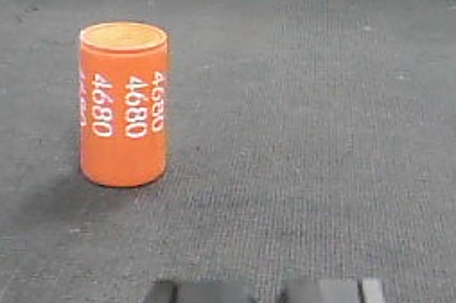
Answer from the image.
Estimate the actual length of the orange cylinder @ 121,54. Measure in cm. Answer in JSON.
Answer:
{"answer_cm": 8.5}
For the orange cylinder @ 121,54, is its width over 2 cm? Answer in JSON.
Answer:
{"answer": true}
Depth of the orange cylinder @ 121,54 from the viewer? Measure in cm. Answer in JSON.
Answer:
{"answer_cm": 43.5}
